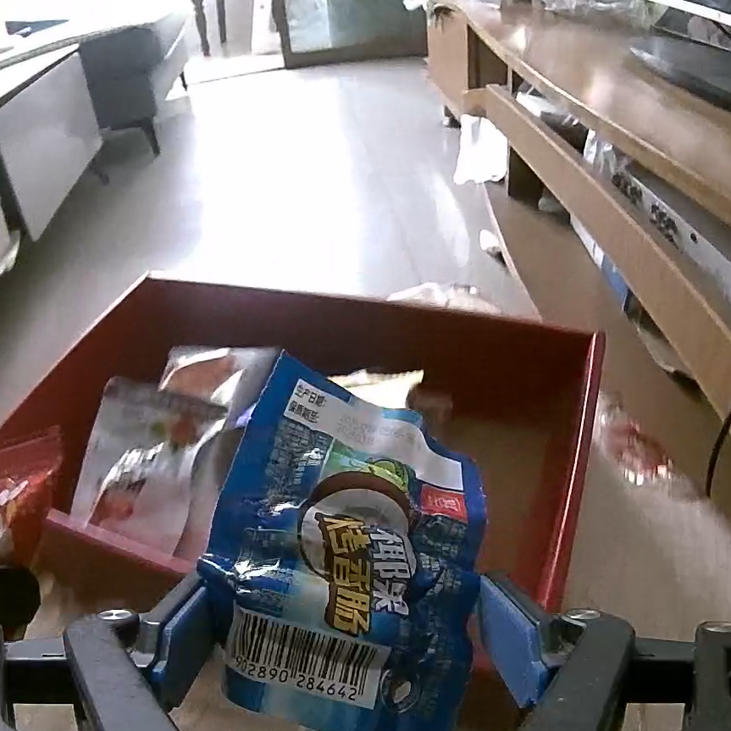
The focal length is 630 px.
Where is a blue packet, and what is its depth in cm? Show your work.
Position in the image: (338, 562)
Edge pixels: (214, 515), (476, 596)
Apparent span = √((476 - 214)² + (596 - 515)²) = 274 px
True span ≈ 5.8 cm
Distance = focal length × true span / apparent span = 630 × 5.8 / 274 = 13.3 cm
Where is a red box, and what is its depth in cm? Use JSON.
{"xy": [522, 382], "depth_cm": 32.4}
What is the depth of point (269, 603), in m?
0.123
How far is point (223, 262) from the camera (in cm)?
107.5
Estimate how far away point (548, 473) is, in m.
0.314
